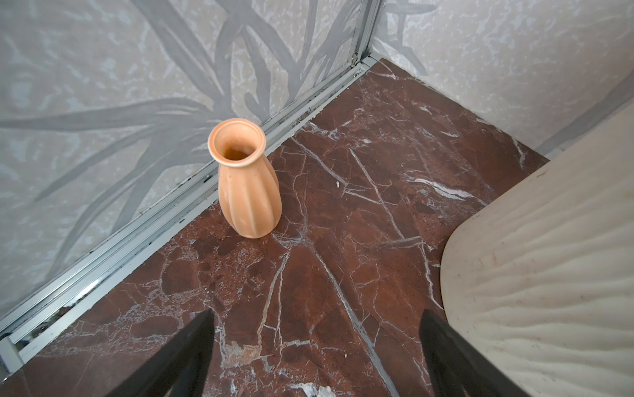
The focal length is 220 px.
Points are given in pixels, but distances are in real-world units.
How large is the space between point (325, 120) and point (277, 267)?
219mm

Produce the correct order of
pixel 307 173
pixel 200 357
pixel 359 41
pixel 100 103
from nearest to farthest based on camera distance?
pixel 200 357, pixel 100 103, pixel 307 173, pixel 359 41

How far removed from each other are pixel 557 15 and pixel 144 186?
1.927 ft

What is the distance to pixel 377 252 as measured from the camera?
266mm

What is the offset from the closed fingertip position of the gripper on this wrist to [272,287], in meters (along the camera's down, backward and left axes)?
(0.038, -0.140, 0.045)

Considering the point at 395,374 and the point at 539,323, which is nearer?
the point at 539,323

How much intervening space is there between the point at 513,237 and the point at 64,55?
13.89 inches

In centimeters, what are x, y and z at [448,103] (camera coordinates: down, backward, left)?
(-16.2, -40.9, -24.4)

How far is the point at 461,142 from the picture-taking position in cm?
36.8

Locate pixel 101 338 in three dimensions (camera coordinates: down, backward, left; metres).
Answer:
(0.118, -0.198, 0.192)

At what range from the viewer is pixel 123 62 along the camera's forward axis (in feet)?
0.638

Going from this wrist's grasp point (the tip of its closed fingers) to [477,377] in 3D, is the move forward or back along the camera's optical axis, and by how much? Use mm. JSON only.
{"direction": "back", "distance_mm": 33}

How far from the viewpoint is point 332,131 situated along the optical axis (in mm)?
342

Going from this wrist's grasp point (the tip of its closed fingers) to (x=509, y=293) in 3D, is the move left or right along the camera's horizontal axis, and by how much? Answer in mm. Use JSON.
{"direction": "right", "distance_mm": 142}

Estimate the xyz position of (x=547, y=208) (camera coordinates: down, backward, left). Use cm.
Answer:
(0.6, -13.8, -14.4)

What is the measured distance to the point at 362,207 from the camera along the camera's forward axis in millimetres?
290

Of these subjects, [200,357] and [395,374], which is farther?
[395,374]

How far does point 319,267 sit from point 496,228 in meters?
0.166

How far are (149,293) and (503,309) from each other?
0.310 m

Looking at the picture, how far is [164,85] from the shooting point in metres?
0.231

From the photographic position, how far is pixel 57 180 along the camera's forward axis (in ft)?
0.679

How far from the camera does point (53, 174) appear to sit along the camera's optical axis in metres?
0.202

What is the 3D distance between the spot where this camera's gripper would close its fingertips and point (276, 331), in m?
0.148

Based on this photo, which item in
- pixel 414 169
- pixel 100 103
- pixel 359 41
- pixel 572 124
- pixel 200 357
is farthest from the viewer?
pixel 359 41

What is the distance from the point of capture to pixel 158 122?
0.250 m

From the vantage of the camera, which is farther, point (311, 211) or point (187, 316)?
point (311, 211)

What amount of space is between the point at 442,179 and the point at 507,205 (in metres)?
0.160
